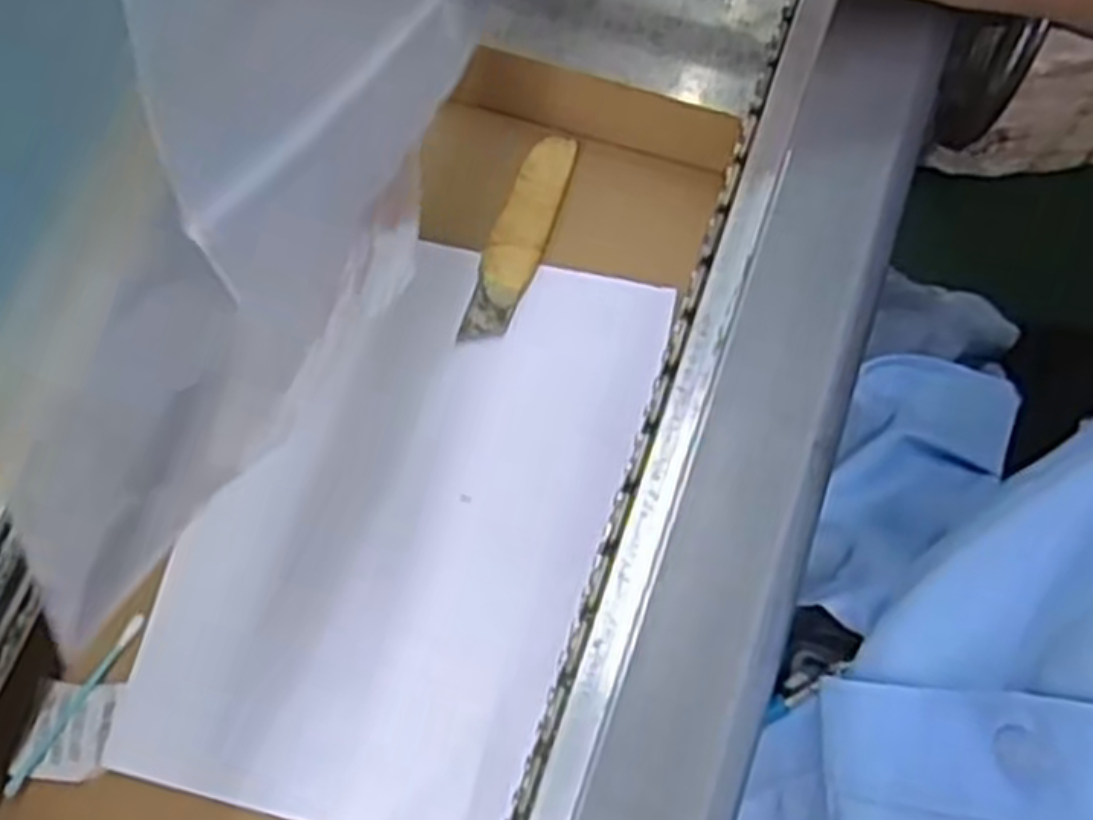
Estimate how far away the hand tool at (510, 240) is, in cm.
45.6
